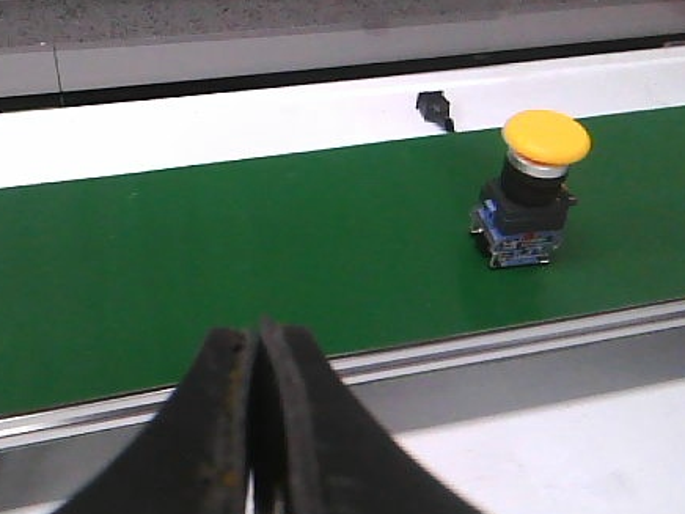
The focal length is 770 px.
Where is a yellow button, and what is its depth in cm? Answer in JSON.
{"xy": [545, 137], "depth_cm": 35.4}
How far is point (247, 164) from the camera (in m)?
0.445
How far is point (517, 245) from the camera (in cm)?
37.7
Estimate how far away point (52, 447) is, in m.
0.384
